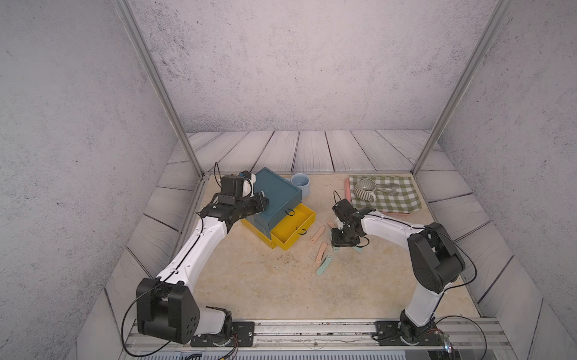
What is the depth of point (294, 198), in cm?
84.3
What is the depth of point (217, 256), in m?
0.928
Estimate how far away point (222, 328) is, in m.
0.636
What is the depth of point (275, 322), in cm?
77.7
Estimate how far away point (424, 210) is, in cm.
108.1
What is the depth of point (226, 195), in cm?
62.8
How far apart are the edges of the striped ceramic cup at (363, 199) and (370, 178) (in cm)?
12.1
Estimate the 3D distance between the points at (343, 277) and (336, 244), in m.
0.149
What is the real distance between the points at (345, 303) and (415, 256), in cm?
41.5
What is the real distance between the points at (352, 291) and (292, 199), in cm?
40.6
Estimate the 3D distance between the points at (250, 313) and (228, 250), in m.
0.269
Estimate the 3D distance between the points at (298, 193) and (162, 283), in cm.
53.1
